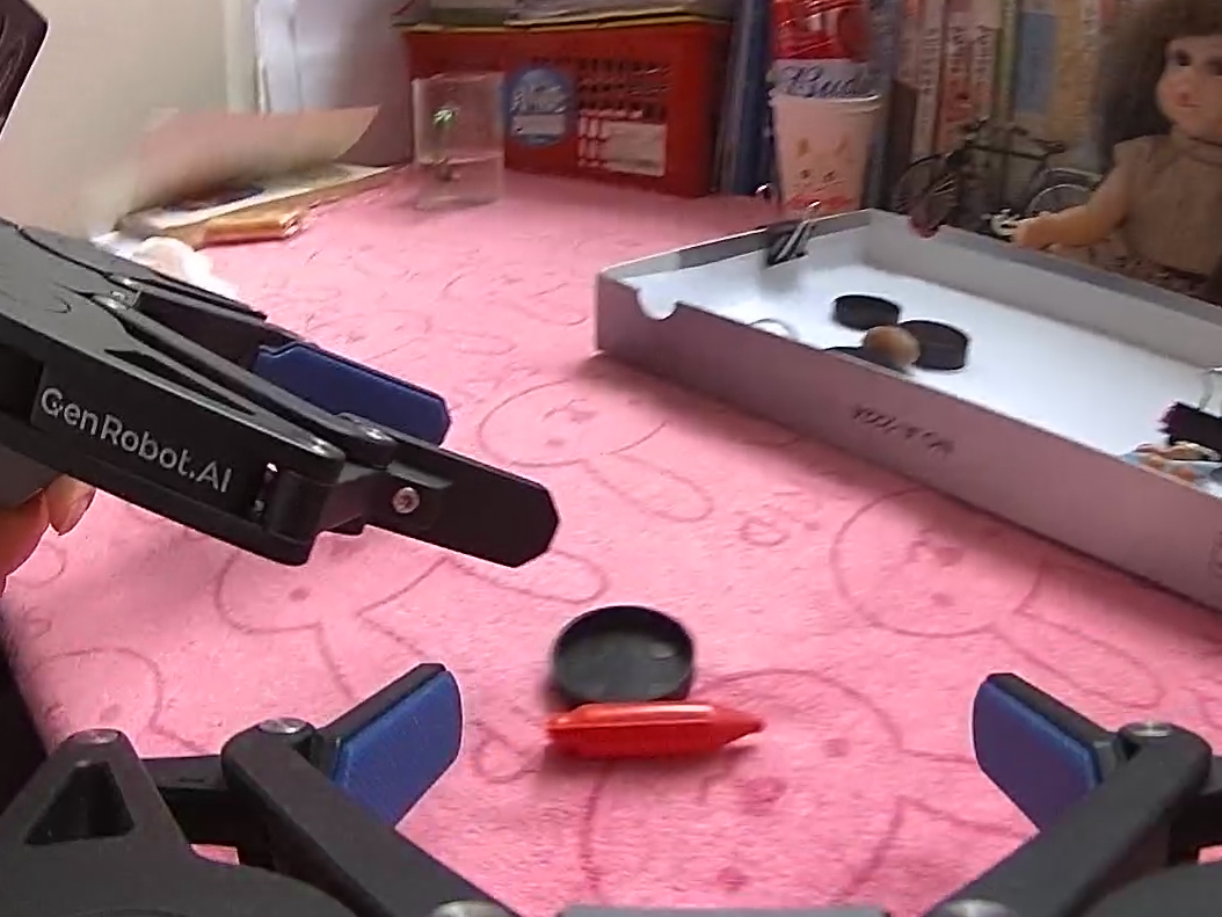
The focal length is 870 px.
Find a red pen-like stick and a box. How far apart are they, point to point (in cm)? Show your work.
Red pen-like stick: pixel (596, 732), depth ≈ 17.2 cm
Box: pixel (1079, 359), depth ≈ 39.8 cm
Offset in the image plane ≈ 22.8 cm
Depth offset = 39.8 − 17.2 = 22.6 cm
Distance = √(offset in the image plane² + depth offset²) = √(22.8² + 22.6²) = 32.1 cm
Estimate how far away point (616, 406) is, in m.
0.324
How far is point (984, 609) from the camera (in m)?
0.230
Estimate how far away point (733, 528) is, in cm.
25.6
